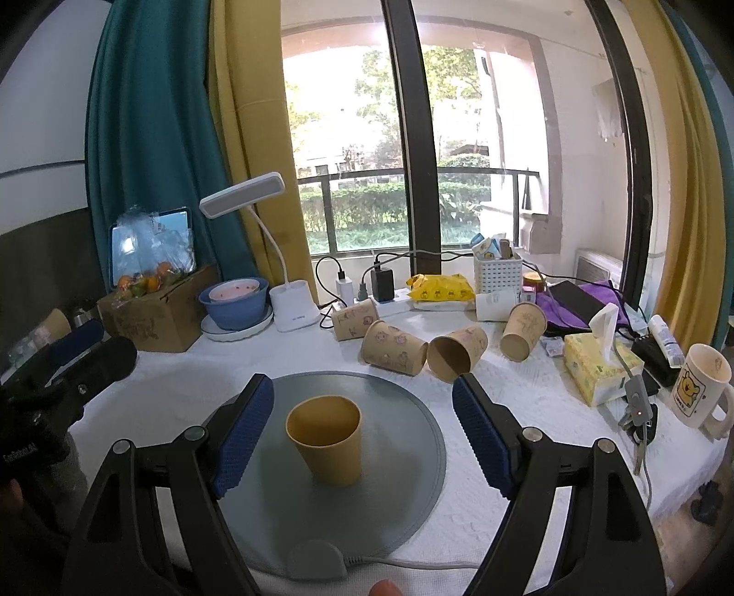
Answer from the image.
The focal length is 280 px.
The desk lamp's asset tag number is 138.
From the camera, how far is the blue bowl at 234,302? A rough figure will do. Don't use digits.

Fifty-three centimetres.

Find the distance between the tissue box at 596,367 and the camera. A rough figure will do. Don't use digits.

Twenty-six centimetres.

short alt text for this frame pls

Gripper facing a paper cup on a table

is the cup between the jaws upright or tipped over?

It's standing upright.

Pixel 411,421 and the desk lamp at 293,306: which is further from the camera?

The desk lamp at 293,306.

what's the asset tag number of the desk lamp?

The desk lamp's asset tag number is 138.

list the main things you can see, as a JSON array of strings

["paper cups", "round grey mat", "desk lamp", "blue bowl", "cardboard box", "yellow packet", "white basket", "tissue box", "mug", "curtains", "window", "gripper jaws"]

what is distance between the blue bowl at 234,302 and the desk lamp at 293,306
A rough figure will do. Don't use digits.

Fourteen centimetres.

